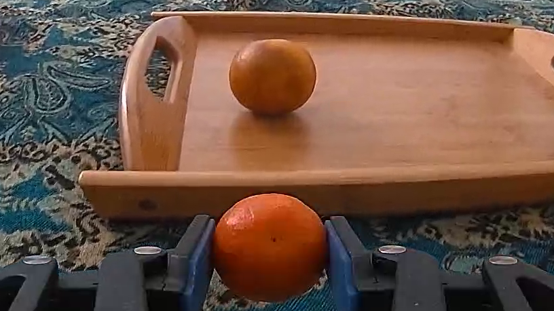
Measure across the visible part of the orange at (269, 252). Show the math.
Physical size ≈ 2.9 cm
Edges: (269, 193), (269, 301)
Size in pixels = 301 - 193 = 108 px
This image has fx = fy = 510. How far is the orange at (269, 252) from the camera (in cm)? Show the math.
Distance = focal length × physical size / size in pixels = 510 × 2.9 / 108 = 13.7 cm
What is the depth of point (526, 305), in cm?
7.6
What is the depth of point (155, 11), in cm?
50.9
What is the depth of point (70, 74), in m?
0.372
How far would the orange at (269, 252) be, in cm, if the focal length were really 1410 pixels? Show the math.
Distance = focal length × physical size / size in pixels = 1410 × 2.9 / 108 = 37.9 cm
